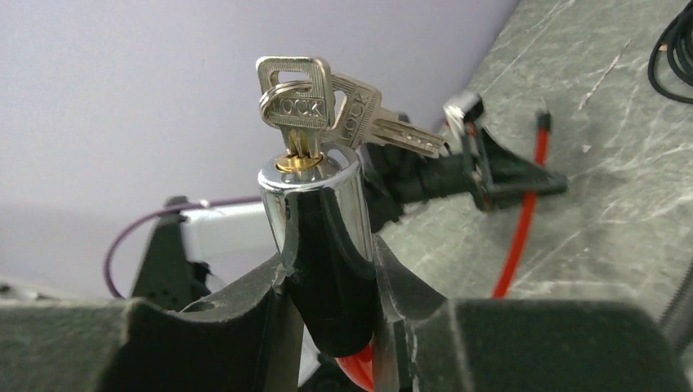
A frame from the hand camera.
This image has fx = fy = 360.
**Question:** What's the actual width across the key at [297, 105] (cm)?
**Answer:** about 1.7 centimeters

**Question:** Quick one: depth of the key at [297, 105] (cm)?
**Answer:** about 8.2 centimeters

